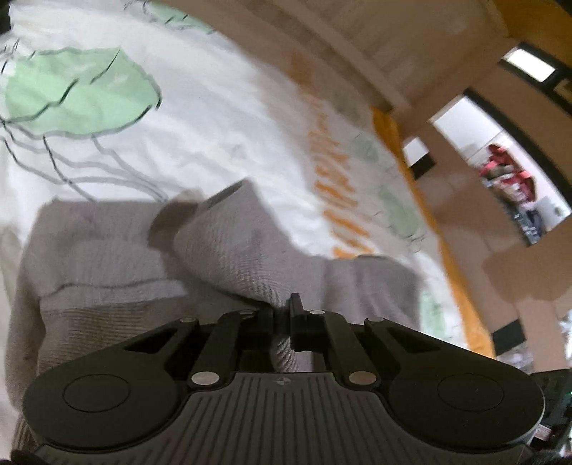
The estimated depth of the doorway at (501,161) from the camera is 1.024 metres.
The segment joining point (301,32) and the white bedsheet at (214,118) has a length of 0.787 metres.
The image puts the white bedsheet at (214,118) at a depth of 0.319 metres.
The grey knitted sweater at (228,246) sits 0.153 metres from the camera.
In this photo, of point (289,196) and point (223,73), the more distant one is point (223,73).
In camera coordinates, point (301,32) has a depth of 0.771 metres.
